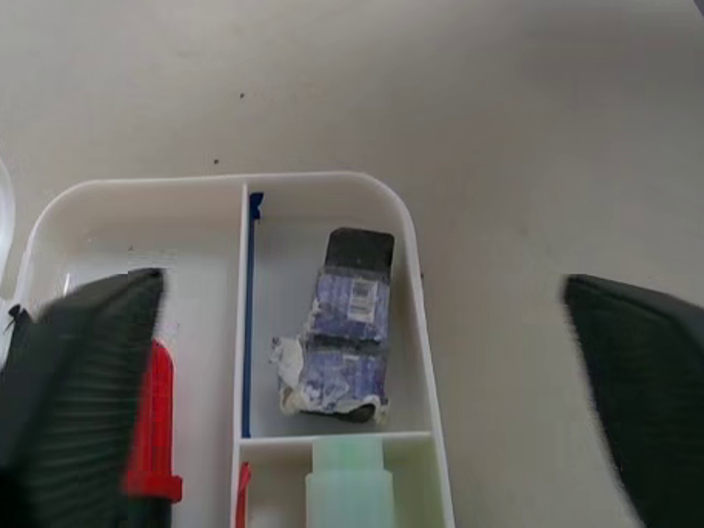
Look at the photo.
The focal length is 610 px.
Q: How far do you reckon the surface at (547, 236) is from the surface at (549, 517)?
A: 0.067 m.
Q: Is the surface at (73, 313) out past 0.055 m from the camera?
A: Yes.
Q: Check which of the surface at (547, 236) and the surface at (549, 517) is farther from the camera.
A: The surface at (547, 236).
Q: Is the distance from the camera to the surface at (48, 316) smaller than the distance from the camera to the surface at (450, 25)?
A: Yes.
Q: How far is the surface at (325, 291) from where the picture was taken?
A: 0.141 m.
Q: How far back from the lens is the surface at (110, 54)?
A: 0.189 m.
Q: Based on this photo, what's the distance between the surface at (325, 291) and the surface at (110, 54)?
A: 0.114 m.
